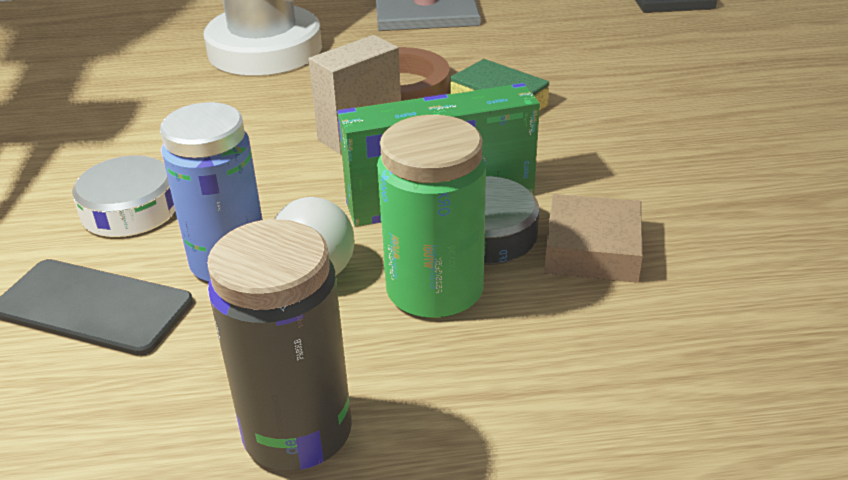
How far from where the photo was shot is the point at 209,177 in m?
0.63

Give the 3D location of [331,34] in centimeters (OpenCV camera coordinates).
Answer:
(-11.3, -25.2, 107.5)

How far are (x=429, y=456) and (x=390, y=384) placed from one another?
0.07 meters

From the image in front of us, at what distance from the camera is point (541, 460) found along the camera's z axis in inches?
21.66

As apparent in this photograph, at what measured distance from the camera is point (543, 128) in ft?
2.89

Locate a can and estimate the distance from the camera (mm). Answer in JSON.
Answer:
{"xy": [124, 196], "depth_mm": 737}

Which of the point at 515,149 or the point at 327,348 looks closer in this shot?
the point at 327,348

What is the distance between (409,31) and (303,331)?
67.3cm

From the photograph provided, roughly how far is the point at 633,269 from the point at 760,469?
0.613 ft

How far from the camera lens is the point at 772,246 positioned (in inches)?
28.27

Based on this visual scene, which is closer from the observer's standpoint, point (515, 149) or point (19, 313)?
point (19, 313)

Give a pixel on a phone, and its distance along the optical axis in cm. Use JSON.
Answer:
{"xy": [94, 306], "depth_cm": 66.6}

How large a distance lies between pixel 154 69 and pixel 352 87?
313mm

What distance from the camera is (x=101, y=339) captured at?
637 millimetres

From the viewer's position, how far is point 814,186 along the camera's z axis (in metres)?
0.79

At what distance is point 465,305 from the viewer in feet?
2.15

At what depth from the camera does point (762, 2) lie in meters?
1.12

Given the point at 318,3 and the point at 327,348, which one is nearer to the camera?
the point at 327,348

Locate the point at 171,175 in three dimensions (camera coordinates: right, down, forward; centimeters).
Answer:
(-18.4, -4.7, 64.1)
